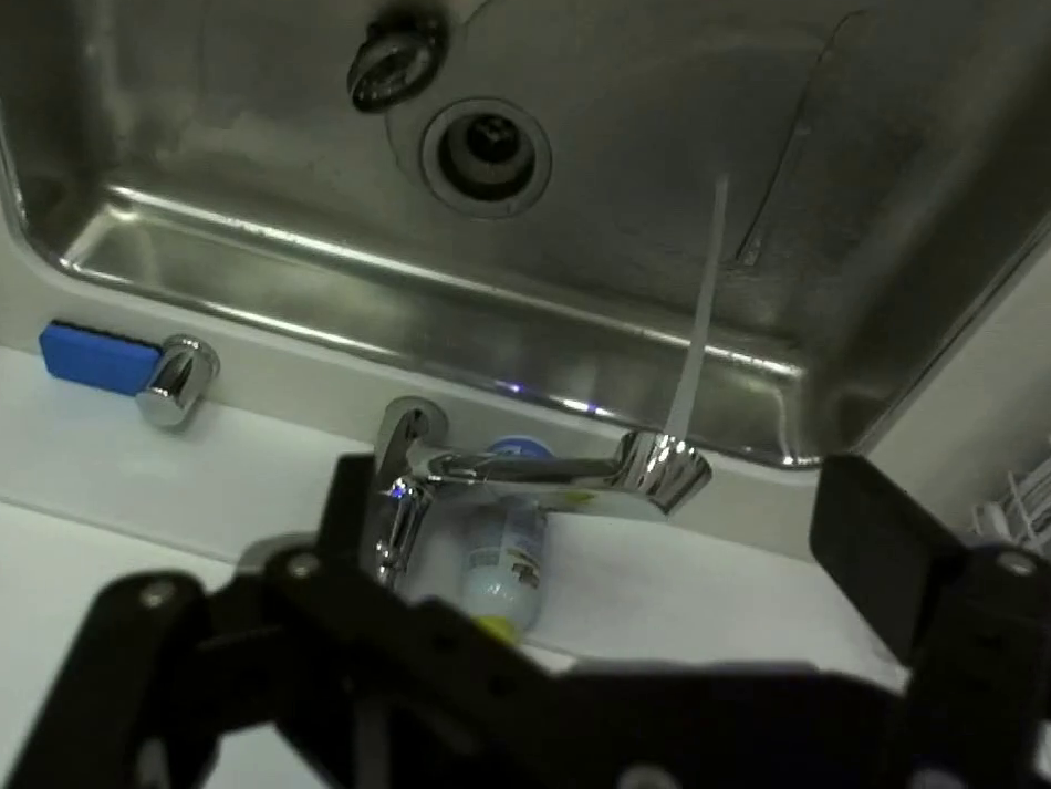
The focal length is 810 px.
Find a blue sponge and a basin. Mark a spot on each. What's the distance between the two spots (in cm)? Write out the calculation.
Blue sponge: pixel (93, 359), depth ≈ 72.7 cm
Basin: pixel (457, 231), depth ≈ 76.4 cm
Offset across the image ≈ 34.8 cm
Depth offset = 76.4 - 72.7 = 3.7 cm
Straight-line distance = sqrt(offset across the image^2 + depth offset^2) = sqrt(34.8^2 + 3.7^2) = 35.0 cm
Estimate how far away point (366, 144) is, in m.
0.717
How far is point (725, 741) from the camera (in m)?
0.085
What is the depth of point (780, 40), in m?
0.589
